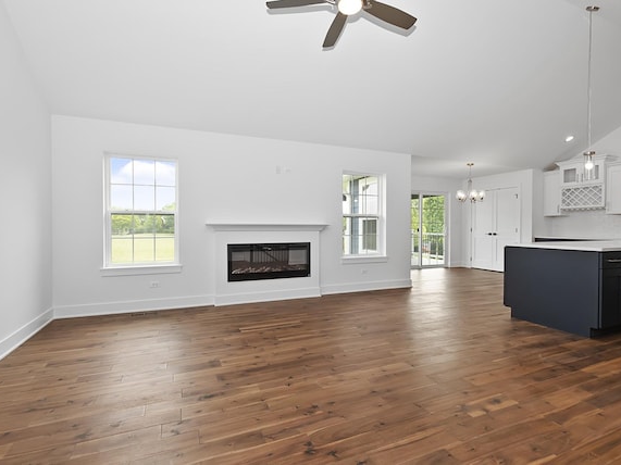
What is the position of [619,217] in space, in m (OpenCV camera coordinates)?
(6.40, -0.31, 6.99)

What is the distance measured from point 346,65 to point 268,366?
356 cm

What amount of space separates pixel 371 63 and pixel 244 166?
7.40 feet

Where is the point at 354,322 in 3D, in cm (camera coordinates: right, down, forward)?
(52, 108, 397)

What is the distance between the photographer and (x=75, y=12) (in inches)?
119

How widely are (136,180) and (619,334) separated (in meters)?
6.07

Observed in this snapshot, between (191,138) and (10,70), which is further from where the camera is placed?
(191,138)

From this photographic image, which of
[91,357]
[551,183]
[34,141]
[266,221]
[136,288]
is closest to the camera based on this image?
[91,357]

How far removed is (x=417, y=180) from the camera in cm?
910

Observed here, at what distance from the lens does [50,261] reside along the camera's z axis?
154 inches

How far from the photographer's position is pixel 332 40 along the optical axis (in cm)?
282

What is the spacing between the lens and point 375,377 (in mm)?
2494

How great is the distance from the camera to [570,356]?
116 inches

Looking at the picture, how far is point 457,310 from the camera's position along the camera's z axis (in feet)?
15.0

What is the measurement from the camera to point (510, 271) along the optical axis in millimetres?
4229

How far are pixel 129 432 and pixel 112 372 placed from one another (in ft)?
3.12

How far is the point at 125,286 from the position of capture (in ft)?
14.1

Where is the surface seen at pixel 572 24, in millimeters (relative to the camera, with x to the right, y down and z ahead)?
(3316, -2640, 4250)

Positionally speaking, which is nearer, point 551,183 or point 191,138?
point 191,138

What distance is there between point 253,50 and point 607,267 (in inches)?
173

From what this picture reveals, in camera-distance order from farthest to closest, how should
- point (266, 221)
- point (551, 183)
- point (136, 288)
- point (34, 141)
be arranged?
point (551, 183) → point (266, 221) → point (136, 288) → point (34, 141)

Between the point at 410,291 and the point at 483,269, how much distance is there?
4118 mm

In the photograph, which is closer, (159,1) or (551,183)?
(159,1)
